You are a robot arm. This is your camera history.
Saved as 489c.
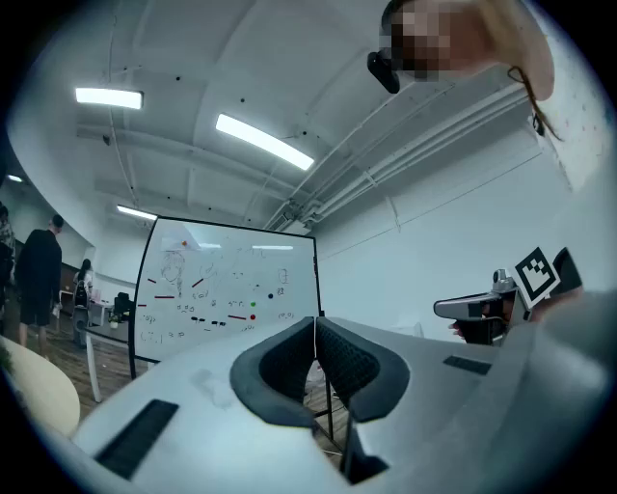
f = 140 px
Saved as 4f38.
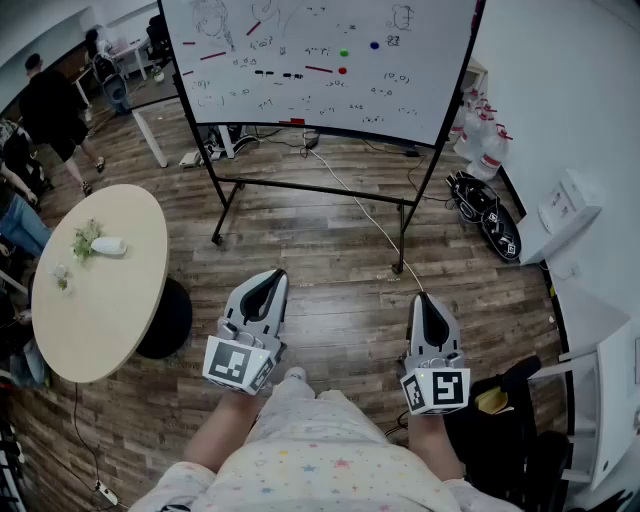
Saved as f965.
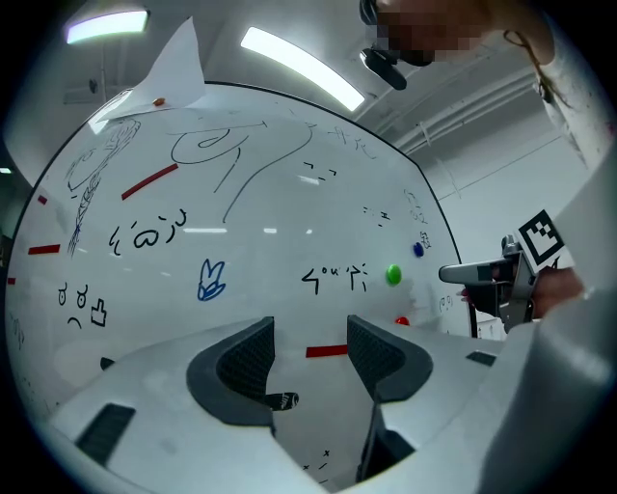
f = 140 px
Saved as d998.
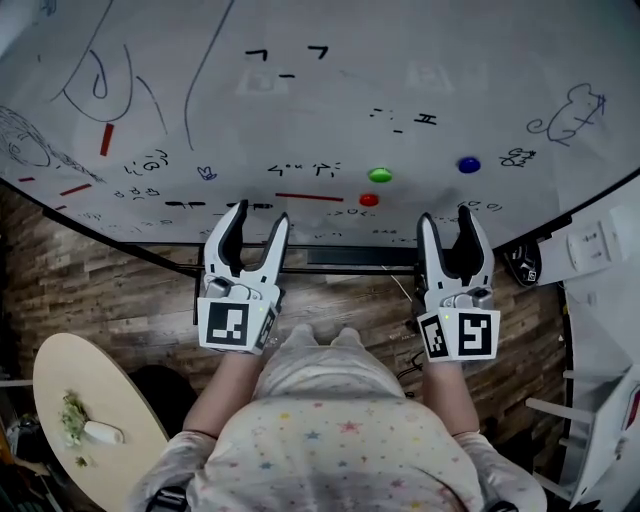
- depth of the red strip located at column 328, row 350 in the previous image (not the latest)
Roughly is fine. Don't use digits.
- Thirteen centimetres
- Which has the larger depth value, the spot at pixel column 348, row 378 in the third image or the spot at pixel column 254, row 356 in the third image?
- The spot at pixel column 348, row 378 in the third image
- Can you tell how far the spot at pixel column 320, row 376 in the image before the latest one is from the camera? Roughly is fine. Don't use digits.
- Twelve centimetres
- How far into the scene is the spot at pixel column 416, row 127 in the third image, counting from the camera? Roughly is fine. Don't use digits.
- One hundred twenty-two centimetres
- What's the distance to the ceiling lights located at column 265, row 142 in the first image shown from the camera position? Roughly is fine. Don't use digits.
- One hundred forty centimetres
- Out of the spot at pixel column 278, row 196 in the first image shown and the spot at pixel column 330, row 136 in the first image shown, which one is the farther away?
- The spot at pixel column 278, row 196 in the first image shown
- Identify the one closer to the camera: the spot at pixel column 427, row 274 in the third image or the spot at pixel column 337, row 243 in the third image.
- The spot at pixel column 337, row 243 in the third image
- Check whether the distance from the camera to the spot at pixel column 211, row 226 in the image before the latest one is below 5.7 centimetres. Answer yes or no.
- No
